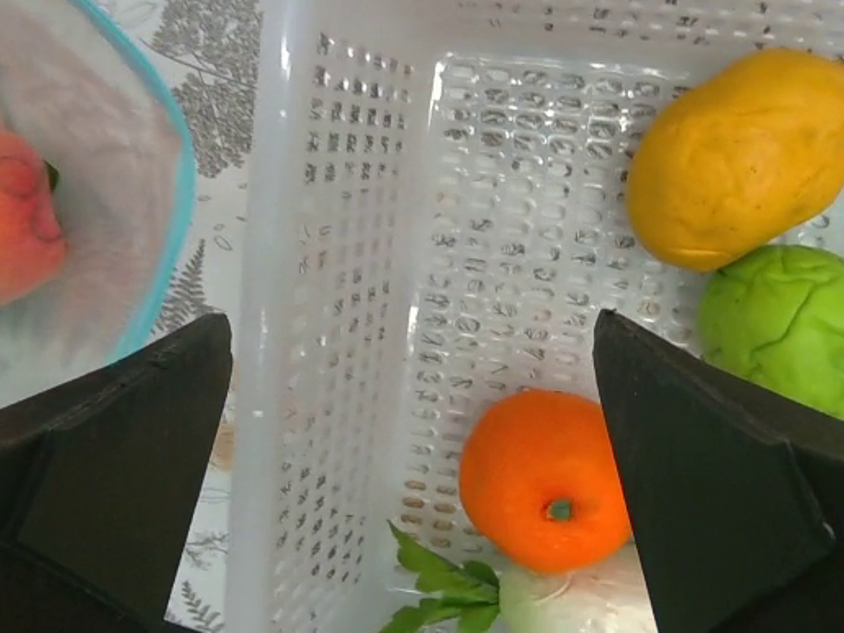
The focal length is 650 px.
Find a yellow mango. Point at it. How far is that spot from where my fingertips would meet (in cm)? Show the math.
Where the fingertips would meet: at (411, 330), depth ≈ 14.9 cm
Yellow mango: at (746, 157), depth ≈ 21.7 cm
Forward = object depth − fingertip depth = 21.7 − 14.9 = 6.8 cm
Right of the fingertips ≈ 11.3 cm
Down from the fingertips ≈ -5.0 cm
Total distance = √(forward² + right² + down²) = √(6.8² + 11.3² + (-5.0)²) = 14.1 cm
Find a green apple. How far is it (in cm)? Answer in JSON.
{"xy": [797, 321], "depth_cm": 21.8}
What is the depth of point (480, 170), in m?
0.288
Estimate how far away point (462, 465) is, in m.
0.274
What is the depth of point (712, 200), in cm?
22.3
